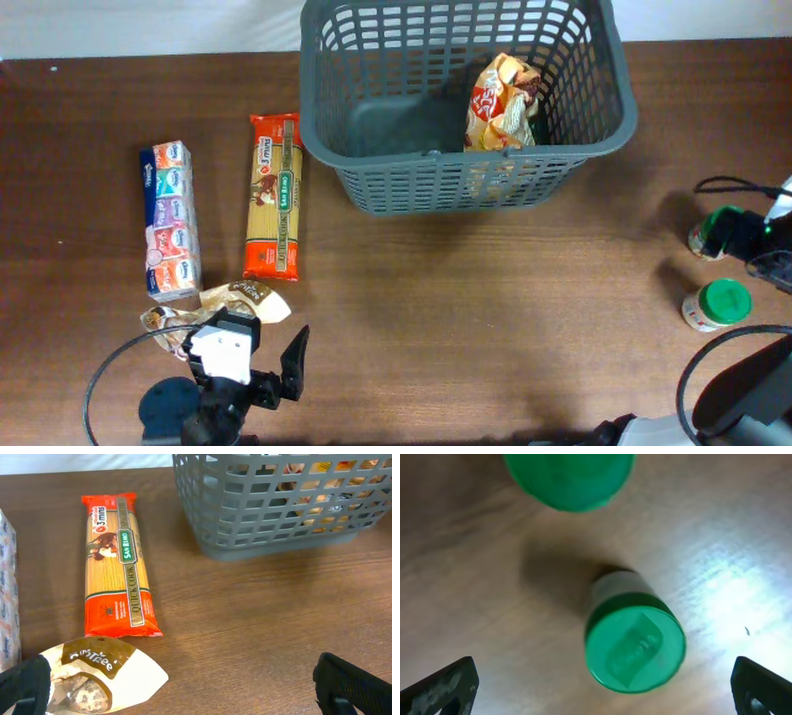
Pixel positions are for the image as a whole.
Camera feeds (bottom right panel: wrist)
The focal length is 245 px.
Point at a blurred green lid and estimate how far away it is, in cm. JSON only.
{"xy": [568, 470], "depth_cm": 12.1}
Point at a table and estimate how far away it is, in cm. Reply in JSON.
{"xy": [745, 589], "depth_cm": 24.0}
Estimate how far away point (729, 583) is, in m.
0.24
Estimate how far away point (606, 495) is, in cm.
12.6
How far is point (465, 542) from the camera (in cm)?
20.8
